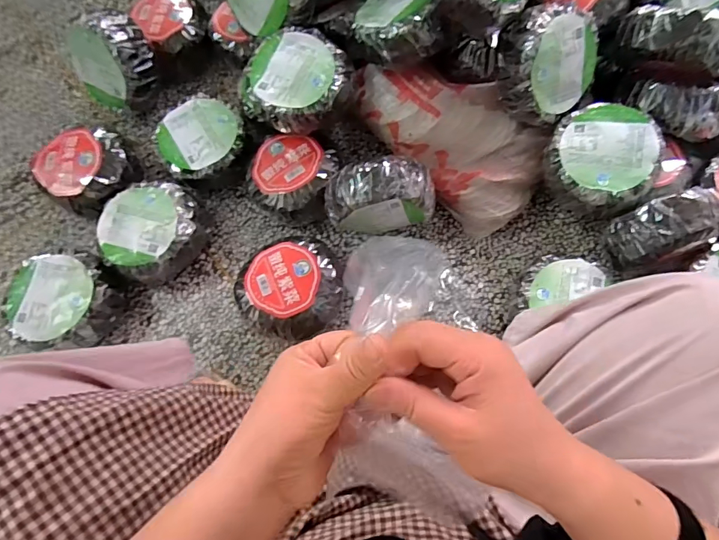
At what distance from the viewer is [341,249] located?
88.0 cm

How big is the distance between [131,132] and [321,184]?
463 mm

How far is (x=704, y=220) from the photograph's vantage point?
0.644 meters

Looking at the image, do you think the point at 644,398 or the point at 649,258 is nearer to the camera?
the point at 644,398

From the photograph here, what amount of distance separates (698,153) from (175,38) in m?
1.077

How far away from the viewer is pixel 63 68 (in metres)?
1.054

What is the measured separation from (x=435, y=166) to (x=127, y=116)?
67.3 centimetres

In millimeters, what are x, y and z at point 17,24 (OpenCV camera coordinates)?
(-801, -579, 1100)

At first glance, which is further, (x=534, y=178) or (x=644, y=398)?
(x=534, y=178)

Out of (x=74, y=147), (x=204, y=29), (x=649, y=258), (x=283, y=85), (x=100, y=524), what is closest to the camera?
(x=100, y=524)

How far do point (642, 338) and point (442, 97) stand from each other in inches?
22.16

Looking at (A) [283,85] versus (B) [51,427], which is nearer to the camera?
(B) [51,427]

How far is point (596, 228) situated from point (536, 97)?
0.295 m

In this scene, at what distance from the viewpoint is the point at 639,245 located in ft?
2.262

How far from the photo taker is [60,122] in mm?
1028

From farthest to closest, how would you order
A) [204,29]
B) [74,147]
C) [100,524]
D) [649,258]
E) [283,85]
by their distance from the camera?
1. [204,29]
2. [74,147]
3. [283,85]
4. [649,258]
5. [100,524]

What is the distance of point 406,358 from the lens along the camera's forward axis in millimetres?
264

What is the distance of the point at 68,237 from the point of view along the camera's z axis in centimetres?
93.0

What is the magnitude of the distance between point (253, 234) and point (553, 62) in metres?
0.627

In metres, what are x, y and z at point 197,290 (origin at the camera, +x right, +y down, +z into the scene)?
(-0.310, 0.038, 0.877)

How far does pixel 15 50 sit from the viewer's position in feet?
3.526

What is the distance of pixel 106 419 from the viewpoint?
0.395 m

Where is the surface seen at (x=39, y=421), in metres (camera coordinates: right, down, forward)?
(-0.253, 0.120, 0.370)
